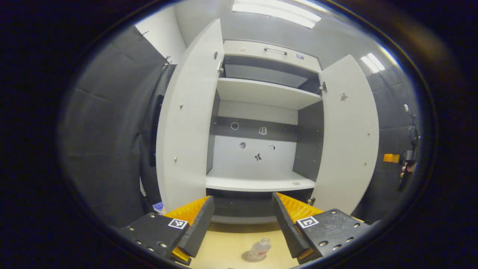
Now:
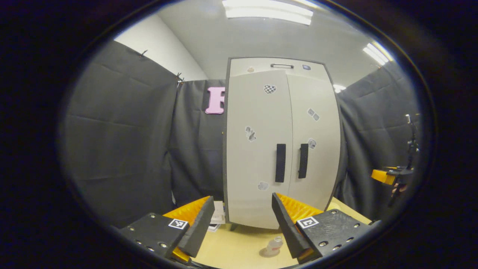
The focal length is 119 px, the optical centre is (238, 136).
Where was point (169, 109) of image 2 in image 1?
[150, 89]
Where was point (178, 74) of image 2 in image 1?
[167, 58]
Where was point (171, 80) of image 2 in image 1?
[159, 62]
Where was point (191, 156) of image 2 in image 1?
hidden
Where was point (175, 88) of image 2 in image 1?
[160, 69]
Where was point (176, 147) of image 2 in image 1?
[149, 129]
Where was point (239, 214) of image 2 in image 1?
hidden
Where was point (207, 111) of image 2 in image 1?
hidden
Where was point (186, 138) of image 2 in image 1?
hidden
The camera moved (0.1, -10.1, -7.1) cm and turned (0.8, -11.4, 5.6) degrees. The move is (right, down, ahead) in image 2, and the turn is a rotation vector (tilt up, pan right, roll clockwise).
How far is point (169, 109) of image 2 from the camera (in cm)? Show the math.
In image 1: (150, 89)
Lens distortion: too large to triangulate
Depth ≈ 102.8 cm
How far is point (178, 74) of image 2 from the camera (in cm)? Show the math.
In image 1: (167, 58)
Lens distortion: too large to triangulate
Depth ≈ 114.2 cm
